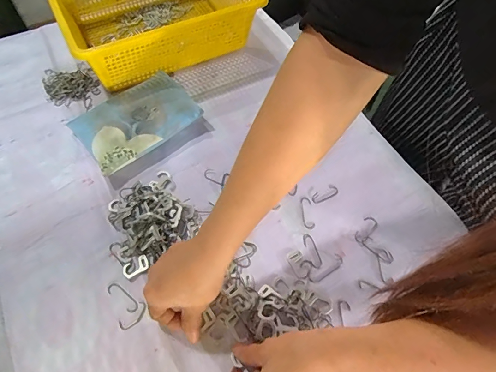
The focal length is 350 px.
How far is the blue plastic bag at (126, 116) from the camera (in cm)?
50.6
